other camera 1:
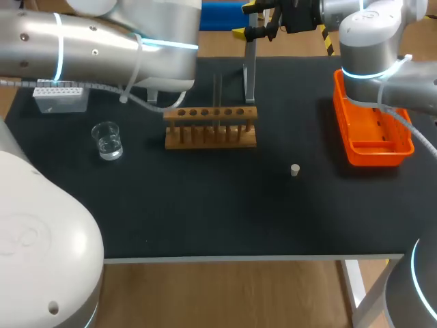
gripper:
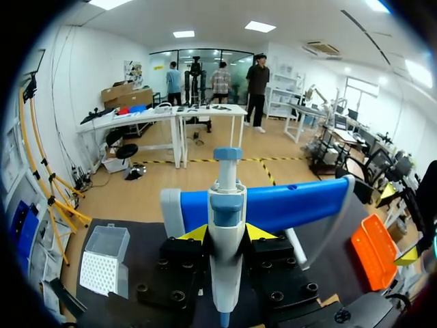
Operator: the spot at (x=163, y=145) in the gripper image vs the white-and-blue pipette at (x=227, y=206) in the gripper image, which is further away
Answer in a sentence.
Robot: My answer is the spot at (x=163, y=145) in the gripper image.
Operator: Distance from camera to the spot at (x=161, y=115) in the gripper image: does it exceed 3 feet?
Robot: yes
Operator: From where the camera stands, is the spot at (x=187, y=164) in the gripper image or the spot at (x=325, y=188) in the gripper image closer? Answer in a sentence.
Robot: The spot at (x=325, y=188) in the gripper image is closer to the camera.
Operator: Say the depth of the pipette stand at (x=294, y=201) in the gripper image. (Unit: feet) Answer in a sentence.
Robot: Its depth is about 0.5 feet.
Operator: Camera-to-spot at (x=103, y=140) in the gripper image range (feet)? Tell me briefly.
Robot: Roughly 6.6 feet.
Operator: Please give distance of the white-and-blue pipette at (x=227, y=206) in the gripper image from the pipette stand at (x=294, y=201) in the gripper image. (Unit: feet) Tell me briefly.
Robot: Looks like 0.4 feet.
